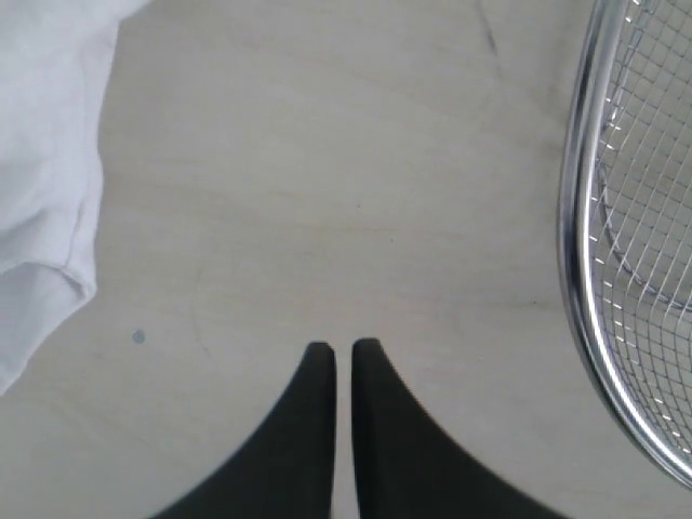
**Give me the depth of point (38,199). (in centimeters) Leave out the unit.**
17.4

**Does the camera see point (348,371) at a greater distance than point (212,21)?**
nope

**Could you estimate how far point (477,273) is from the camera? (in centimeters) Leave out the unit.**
19.9

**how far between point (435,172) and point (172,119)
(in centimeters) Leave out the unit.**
9.2

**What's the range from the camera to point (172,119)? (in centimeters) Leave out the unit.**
17.7

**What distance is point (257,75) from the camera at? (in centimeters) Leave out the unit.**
17.8

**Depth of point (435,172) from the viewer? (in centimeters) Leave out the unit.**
19.0

